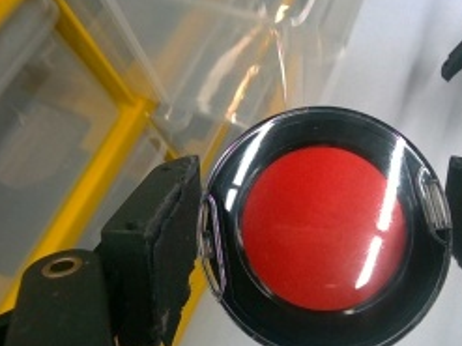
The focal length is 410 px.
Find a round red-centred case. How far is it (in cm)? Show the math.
Pixel: (324, 229)
Edges: (199, 233), (449, 233)
Apparent span = 449 - 199 = 250 px
Actual span ~ 5.2 cm
Distance from the camera = focal length * actual span / apparent span = 410 * 5.2 / 250 = 8.5 cm
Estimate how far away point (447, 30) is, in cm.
47.6
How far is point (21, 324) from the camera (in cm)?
5.1
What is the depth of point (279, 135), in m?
0.092
